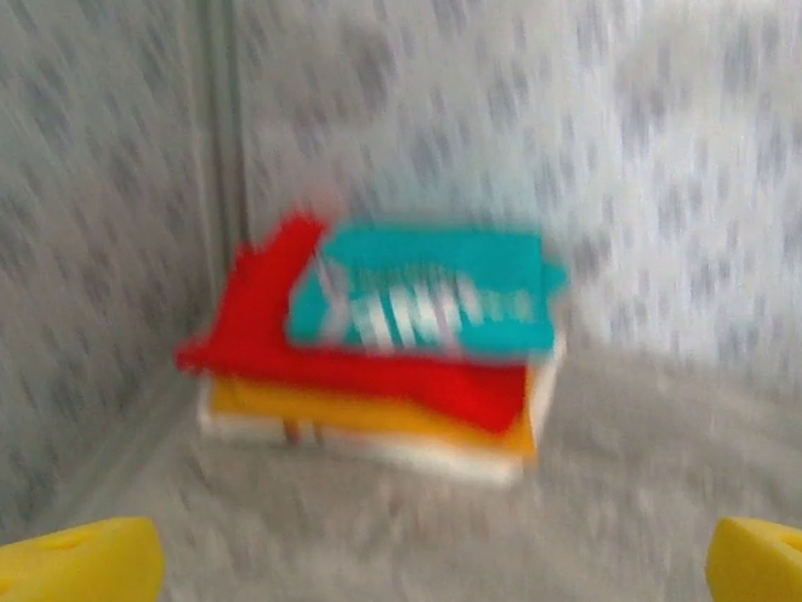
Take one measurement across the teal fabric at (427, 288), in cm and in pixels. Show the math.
Real size ≈ 19.8 cm
Endpoints: (303, 278), (549, 298)
Size in pixels = √((549 − 303)² + (298 − 278)²) = 247 px
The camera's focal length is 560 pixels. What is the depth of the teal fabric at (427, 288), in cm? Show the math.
Depth = focal length × real size ÷ size in pixels = 560 × 19.8 ÷ 247 = 44.9 cm
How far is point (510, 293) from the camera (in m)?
0.442
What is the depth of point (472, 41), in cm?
45.4
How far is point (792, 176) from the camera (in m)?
0.468
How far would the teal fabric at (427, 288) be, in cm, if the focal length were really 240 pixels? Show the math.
Depth = focal length × real size ÷ size in pixels = 240 × 19.8 ÷ 247 = 19.2 cm
